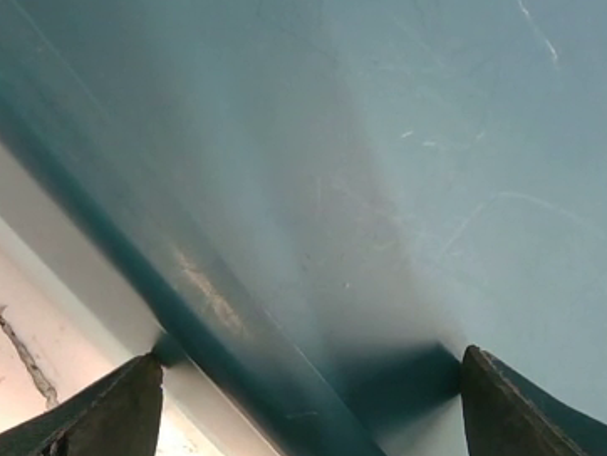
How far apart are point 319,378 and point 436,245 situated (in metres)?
0.040

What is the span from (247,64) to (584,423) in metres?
0.084

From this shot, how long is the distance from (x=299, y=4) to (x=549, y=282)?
92 mm

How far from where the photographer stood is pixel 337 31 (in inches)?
5.26

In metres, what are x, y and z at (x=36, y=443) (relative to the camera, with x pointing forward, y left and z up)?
(0.091, 0.038, -0.030)

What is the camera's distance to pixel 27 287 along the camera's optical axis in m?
0.248

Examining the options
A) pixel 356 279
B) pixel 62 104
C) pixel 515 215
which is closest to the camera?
pixel 62 104

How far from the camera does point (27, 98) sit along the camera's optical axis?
108 mm

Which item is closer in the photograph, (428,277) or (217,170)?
(217,170)

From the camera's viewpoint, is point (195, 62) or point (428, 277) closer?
point (195, 62)

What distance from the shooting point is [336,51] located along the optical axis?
5.25 inches

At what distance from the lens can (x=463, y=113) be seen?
6.00 inches

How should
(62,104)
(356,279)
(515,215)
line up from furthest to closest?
(515,215), (356,279), (62,104)

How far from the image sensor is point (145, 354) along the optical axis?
0.469ft

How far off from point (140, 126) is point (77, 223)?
0.020 metres

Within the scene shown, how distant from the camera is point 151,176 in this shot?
0.381 ft

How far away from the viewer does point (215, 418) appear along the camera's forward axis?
0.497ft

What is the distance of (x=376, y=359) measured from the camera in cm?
14.0

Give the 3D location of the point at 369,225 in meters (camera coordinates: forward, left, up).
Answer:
(0.140, -0.014, 0.000)

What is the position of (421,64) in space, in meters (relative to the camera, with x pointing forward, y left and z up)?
(0.147, -0.026, 0.036)

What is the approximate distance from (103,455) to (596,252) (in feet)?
0.443
